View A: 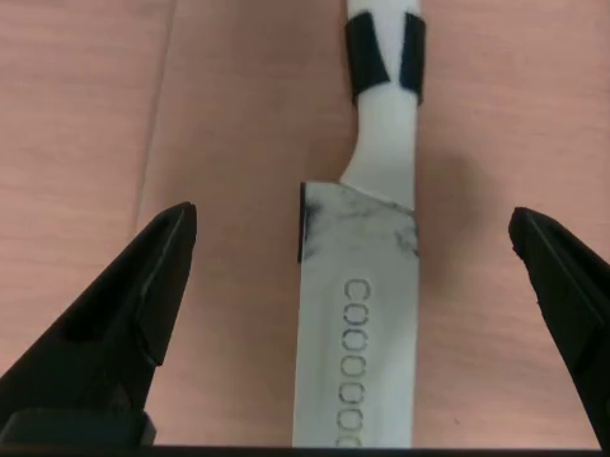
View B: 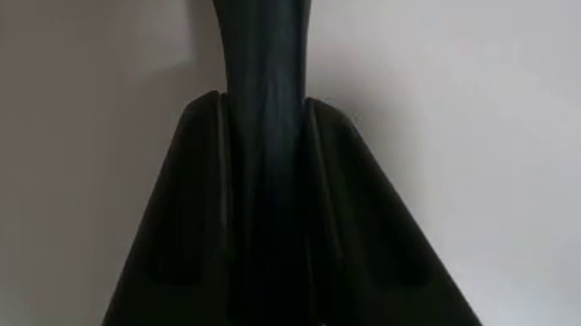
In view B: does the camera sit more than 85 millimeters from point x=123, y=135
yes
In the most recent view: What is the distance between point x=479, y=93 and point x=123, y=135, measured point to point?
roughly 98 millimeters
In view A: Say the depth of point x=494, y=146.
roughly 184 millimeters
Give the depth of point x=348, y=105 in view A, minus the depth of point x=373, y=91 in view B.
32 millimeters
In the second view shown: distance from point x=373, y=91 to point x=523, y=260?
roughly 61 millimeters
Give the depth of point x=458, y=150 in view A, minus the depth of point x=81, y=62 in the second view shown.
38 millimeters
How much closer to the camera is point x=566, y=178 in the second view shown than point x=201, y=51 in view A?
30 millimeters
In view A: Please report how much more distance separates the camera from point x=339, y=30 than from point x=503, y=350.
roughly 31 millimeters
